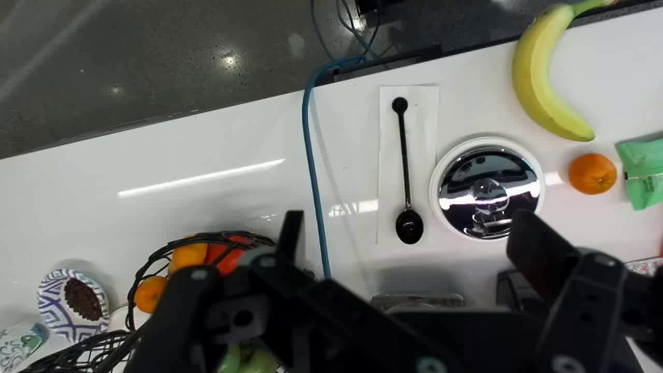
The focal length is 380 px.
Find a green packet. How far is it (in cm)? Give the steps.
Pixel: (645, 173)
Endpoints: (638, 140), (646, 208)
Apparent size = sqrt((646 - 638)^2 + (208 - 140)^2) = 68 px
True size: about 8.7 cm
Depth = focal length * true size / apparent size = 380 * 8.7 / 68 = 48.6 cm
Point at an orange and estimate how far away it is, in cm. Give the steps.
Pixel: (593, 174)
Endpoints: (590, 153), (593, 194)
Apparent size = sqrt((593 - 590)^2 + (194 - 153)^2) = 41 px
True size: about 5.2 cm
Depth = focal length * true size / apparent size = 380 * 5.2 / 41 = 48.2 cm
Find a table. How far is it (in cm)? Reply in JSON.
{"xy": [238, 127], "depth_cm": 57.9}
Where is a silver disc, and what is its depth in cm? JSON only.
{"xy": [488, 188], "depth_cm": 50.5}
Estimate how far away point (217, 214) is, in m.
0.62
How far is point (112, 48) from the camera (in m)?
1.48
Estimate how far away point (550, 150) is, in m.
0.50
